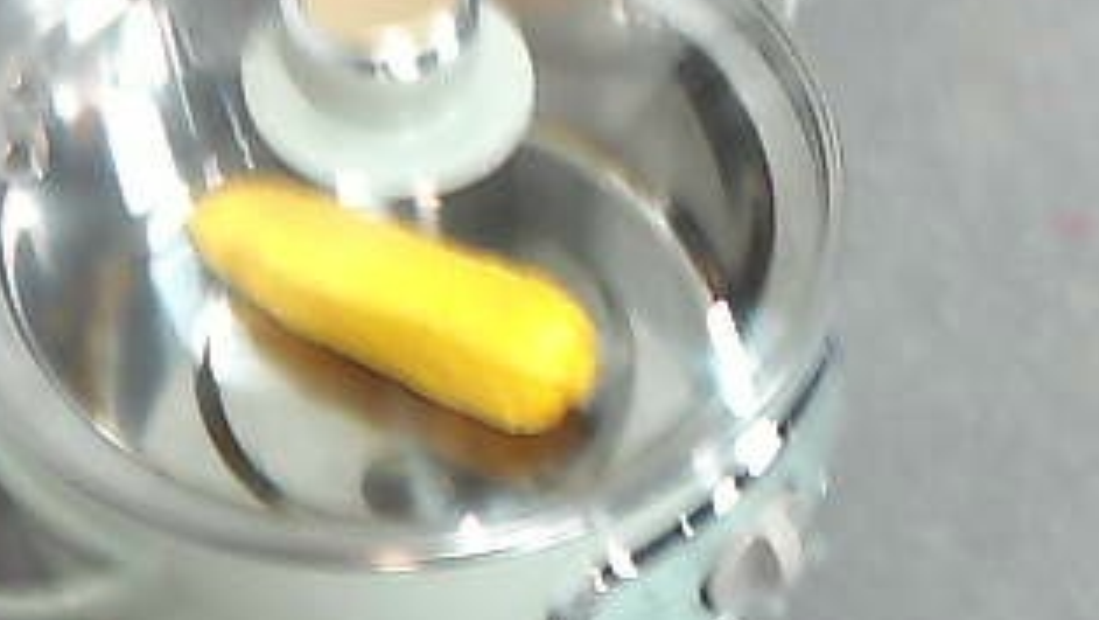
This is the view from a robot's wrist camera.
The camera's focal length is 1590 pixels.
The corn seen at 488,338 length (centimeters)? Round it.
Approximately 13 centimeters.

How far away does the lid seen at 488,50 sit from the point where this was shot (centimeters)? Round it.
Approximately 39 centimeters.

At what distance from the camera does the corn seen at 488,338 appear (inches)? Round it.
Approximately 18 inches.

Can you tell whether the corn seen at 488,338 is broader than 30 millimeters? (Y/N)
Y.

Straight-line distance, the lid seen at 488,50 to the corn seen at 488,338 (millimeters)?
Approximately 88 millimeters.

